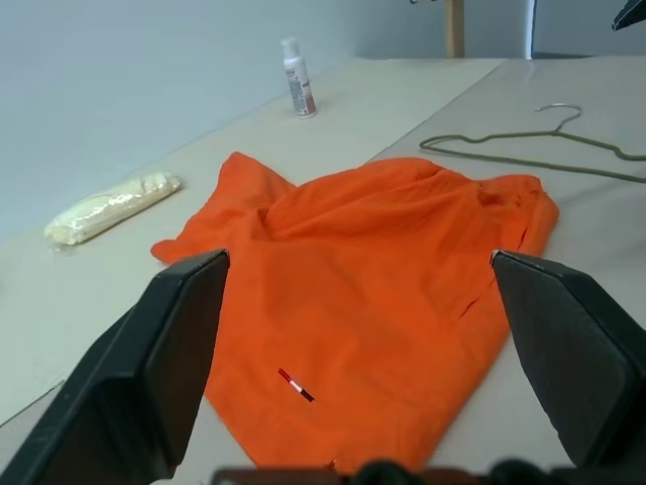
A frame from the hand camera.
Pixel (506, 151) closer than 60cm to the lens? Yes or no?
yes
the depth at pixel (51, 252)? I need it in cm. Digits only.
52.1
what depth is pixel (370, 427) at
I need it in cm. Digits only.
21.0
Which is the more distant of pixel (169, 202) and pixel (591, 450)?
pixel (169, 202)
what is distance of pixel (230, 388) to the camera
I need it in cm. Digits only.
26.4
